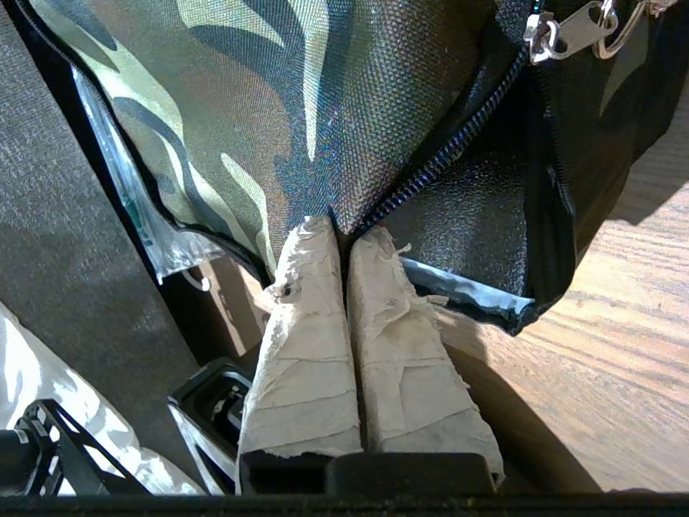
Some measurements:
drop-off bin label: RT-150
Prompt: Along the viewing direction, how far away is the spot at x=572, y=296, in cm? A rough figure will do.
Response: 39cm

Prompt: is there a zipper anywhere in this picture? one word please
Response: yes

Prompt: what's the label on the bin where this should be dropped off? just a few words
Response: bin RT-150

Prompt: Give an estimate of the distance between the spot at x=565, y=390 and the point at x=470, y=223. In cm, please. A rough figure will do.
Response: 32cm

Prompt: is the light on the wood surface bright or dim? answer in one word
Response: bright

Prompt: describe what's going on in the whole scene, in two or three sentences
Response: two gripper fingers wrapped in worn, off-white tape are right up against a camouflage-patterned fabric bag with black trim and metal zipper pulls. the bag sits on a light wood-grain surface, with a dark grey surface over on the left. there's also some shiny clear plastic by the bag and a black frame-like part in the lower left corner.

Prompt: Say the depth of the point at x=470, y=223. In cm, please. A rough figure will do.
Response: 21cm

